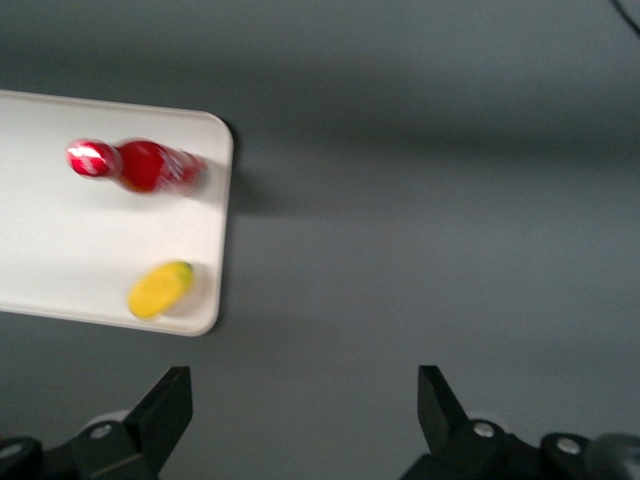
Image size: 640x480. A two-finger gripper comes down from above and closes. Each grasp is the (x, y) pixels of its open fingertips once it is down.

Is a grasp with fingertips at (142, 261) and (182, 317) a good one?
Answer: Yes

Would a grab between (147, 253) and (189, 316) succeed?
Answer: Yes

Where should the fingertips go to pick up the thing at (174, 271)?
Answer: [[148, 265], [183, 308]]

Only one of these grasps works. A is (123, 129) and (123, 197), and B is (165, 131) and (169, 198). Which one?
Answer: A

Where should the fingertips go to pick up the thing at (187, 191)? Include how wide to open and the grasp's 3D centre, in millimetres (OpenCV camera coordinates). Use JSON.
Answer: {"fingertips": [[118, 195], [127, 134]], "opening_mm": 51, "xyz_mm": [-163, -61, 310]}

